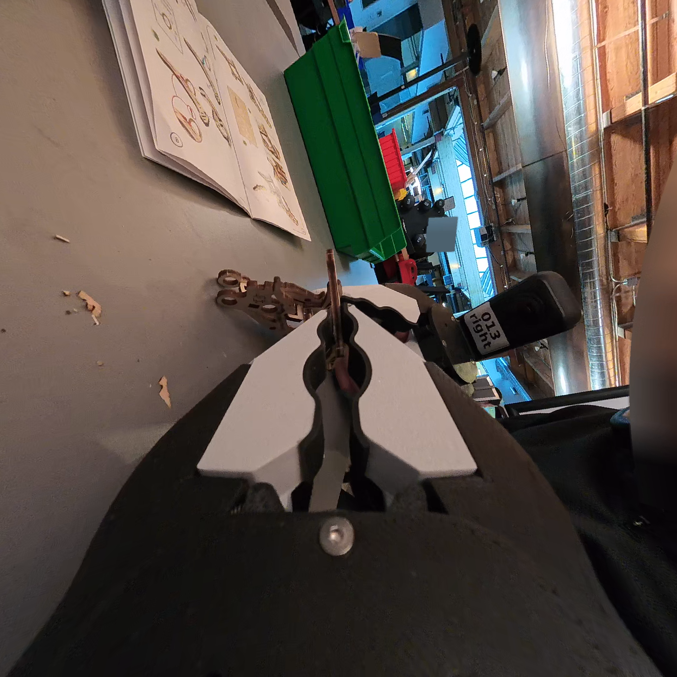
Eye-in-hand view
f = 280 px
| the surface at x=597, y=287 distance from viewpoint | 3.36 m |
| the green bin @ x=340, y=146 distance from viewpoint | 0.40 m |
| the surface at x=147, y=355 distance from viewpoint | 0.11 m |
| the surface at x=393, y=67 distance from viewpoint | 4.90 m |
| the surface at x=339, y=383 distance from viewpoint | 0.29 m |
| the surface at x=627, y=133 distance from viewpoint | 2.98 m |
